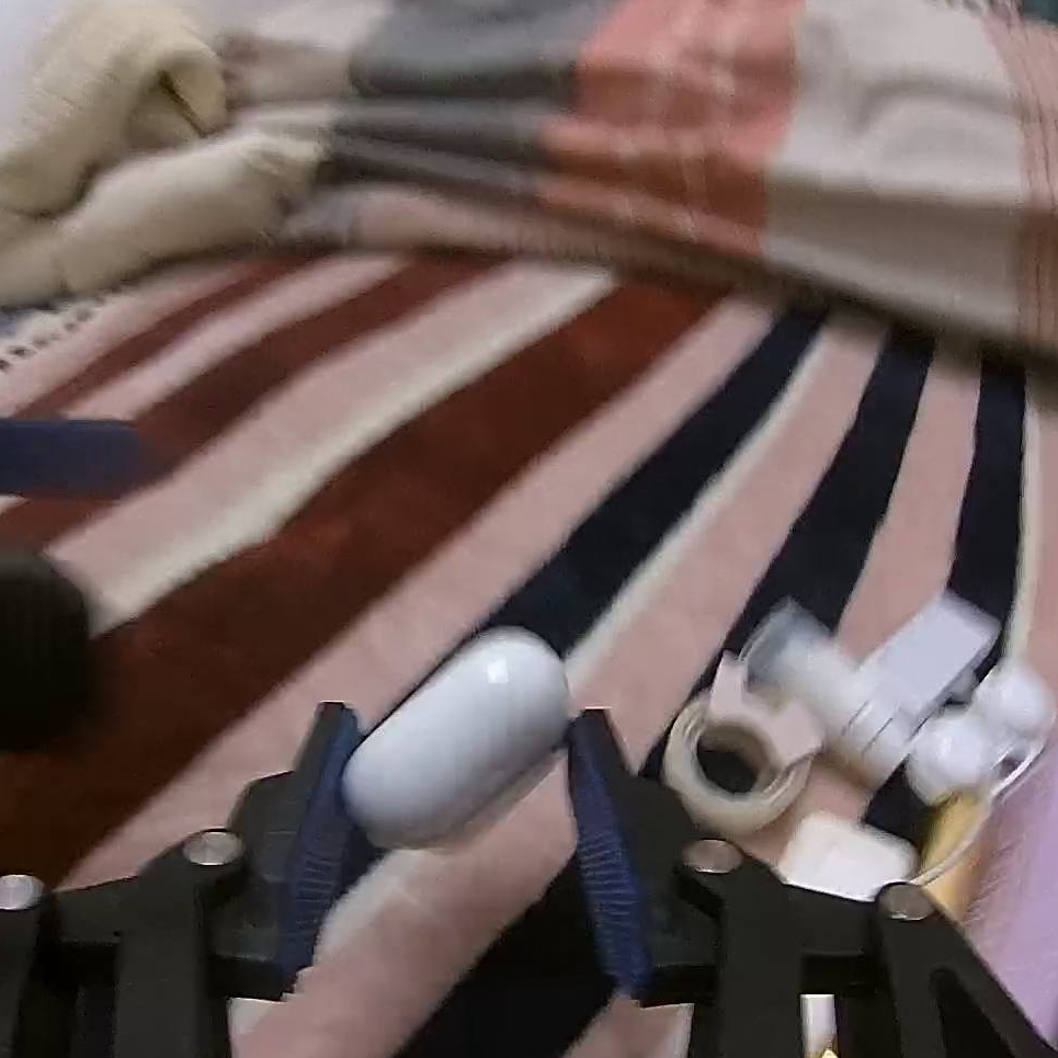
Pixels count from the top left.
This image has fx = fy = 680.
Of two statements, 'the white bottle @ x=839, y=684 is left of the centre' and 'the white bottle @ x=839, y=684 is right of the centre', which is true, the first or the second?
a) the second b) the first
a
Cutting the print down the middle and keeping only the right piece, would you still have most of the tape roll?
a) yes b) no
a
